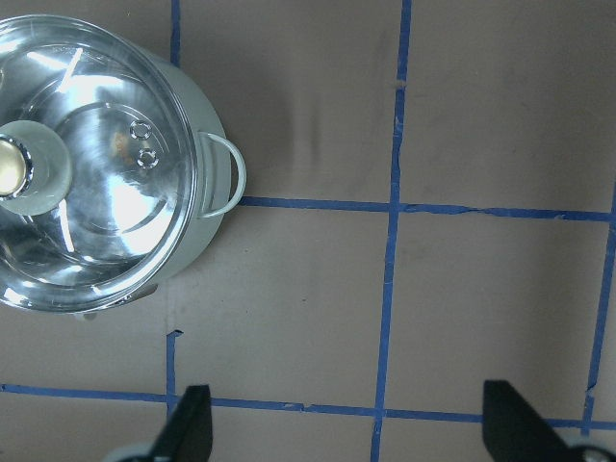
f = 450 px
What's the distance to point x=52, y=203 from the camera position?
It's about 33.7 cm away.

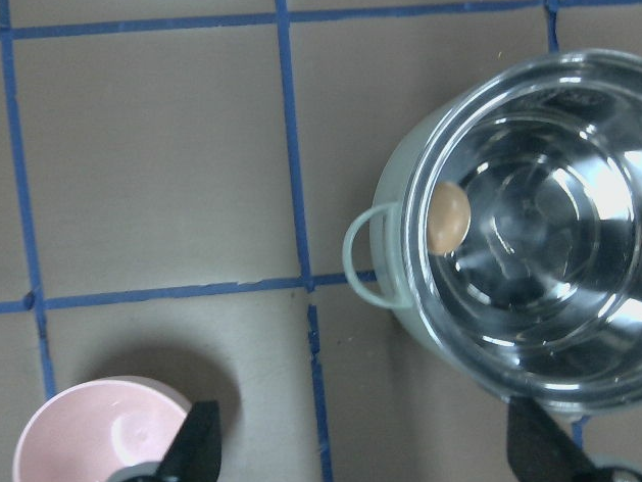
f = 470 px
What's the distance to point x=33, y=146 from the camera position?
It's about 41.5 cm away.

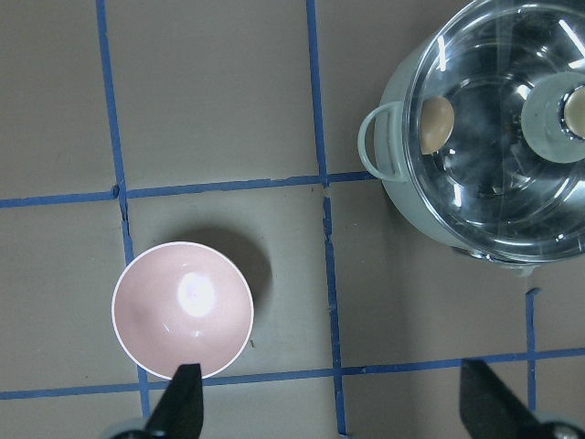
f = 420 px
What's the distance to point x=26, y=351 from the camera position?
It's about 52.1 cm away.

